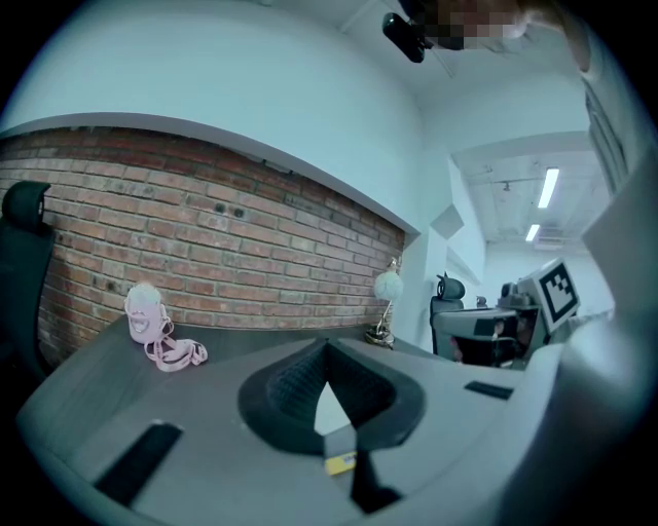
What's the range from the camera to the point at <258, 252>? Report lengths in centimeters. 56.6 cm
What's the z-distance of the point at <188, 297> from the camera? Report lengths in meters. 0.434 m
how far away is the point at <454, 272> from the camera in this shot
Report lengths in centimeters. 200.0 cm
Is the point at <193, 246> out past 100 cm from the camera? No
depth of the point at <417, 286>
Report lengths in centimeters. 93.8 cm
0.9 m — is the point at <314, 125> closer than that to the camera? Yes
